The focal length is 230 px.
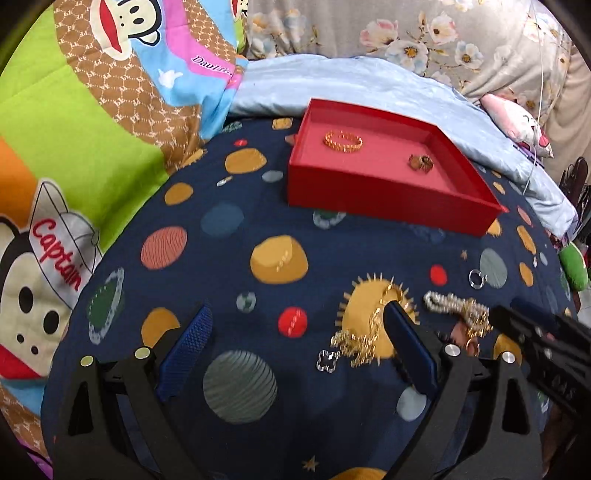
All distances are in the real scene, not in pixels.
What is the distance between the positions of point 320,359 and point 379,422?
63 mm

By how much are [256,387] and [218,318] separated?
5.4 cm

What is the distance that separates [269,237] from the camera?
0.196 metres

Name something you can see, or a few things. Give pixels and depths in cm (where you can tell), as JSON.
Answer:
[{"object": "cartoon monkey quilt", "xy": [74, 129]}, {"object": "rose-gold cuff", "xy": [421, 163], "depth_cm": 28.1}, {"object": "gold bangle", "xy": [343, 142]}, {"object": "floral fabric", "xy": [406, 30]}, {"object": "red tray", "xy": [369, 196], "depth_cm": 19.9}, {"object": "pink plush", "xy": [518, 122]}]

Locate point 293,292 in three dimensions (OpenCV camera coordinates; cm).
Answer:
(-0.2, 3.8, 16.3)

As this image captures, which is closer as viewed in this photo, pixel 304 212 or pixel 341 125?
pixel 304 212

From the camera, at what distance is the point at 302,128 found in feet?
0.820

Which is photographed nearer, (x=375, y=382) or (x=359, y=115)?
(x=375, y=382)

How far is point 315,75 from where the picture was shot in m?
0.555

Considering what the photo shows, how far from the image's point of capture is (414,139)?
1.168 feet

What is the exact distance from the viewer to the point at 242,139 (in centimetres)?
32.5

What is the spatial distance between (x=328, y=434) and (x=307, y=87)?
57.2cm

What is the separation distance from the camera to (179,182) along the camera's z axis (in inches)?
9.79

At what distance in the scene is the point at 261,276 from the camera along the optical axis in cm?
17.1

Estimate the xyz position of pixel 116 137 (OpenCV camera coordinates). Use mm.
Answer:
(-213, -123, 187)

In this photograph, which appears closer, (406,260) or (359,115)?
(406,260)

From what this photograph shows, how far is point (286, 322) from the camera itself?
0.148 metres

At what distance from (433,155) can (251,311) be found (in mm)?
393
